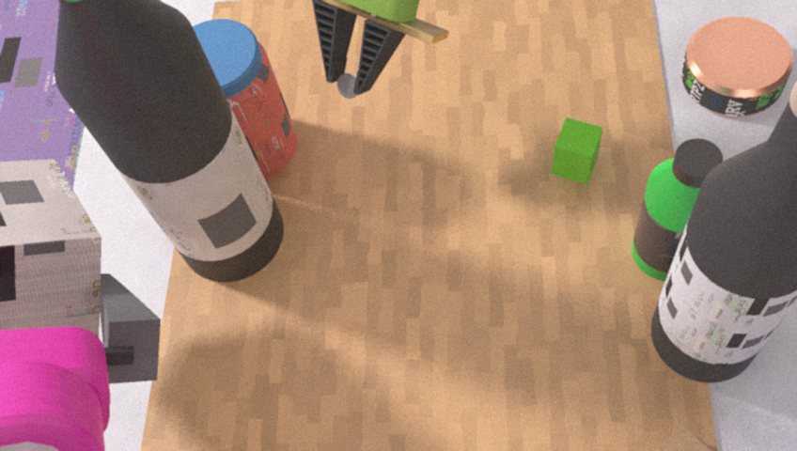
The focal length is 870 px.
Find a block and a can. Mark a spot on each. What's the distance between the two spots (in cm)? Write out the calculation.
Block: at (576, 150), depth ~ 68.2 cm
Can: at (736, 66), depth ~ 71.5 cm
Offset across the image ~ 15.5 cm
Depth offset = 71.5 - 68.2 = 3.3 cm
Total distance = sqrt(offset across the image**2 + depth offset**2) = sqrt(15.5**2 + 3.3**2) = 15.8 cm
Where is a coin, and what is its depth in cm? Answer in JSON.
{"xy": [347, 85], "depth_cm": 66.4}
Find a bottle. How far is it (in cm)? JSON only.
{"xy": [670, 205], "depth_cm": 58.5}
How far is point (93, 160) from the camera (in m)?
0.79
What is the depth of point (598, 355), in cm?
64.5
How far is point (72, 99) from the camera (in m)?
0.51
